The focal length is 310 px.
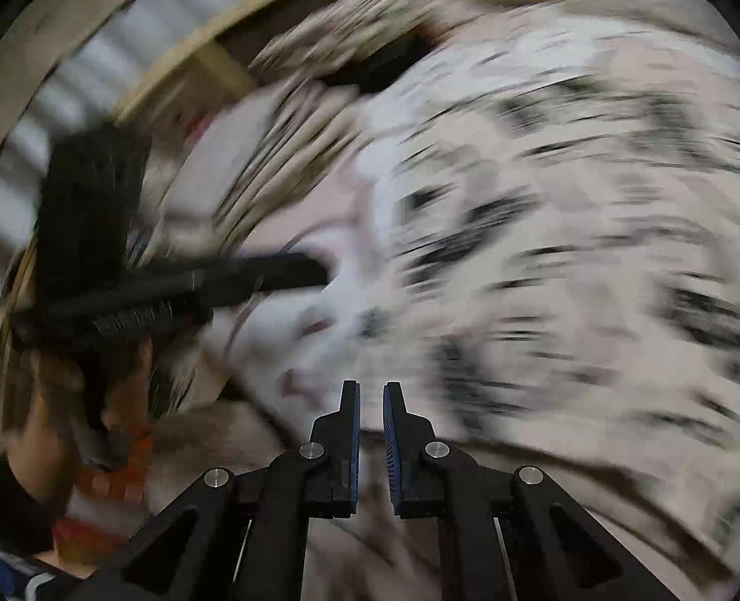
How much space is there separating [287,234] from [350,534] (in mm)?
214

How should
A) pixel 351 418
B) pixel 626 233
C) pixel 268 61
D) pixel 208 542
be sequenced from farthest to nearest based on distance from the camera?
pixel 268 61
pixel 626 233
pixel 351 418
pixel 208 542

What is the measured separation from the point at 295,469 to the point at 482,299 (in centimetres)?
11.1

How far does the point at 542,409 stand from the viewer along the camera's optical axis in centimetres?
10.4

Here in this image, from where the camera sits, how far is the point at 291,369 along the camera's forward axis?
17.6 cm

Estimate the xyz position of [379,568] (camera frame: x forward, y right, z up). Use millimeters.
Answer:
(98, 5, -121)

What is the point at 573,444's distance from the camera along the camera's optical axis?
0.297 feet

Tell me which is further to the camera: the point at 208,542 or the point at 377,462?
the point at 377,462

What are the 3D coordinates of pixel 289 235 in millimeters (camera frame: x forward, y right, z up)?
(236, -64, 53)

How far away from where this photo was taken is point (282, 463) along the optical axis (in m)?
0.070

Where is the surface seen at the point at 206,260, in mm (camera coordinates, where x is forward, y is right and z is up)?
(124, -74, 19)

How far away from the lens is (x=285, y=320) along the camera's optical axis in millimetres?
195

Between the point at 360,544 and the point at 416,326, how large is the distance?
11.2 cm

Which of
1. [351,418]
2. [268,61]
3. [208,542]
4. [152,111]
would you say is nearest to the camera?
[208,542]

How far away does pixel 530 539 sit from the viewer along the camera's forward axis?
4.4cm

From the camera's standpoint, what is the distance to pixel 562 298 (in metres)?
0.119

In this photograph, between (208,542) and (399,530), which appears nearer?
(208,542)

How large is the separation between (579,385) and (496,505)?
0.070 meters

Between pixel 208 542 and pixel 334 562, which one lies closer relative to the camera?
pixel 208 542

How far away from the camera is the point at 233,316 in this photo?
0.727ft

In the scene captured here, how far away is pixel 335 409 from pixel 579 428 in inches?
4.61

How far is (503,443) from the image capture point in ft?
0.347

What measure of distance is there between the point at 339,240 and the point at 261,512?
0.177m
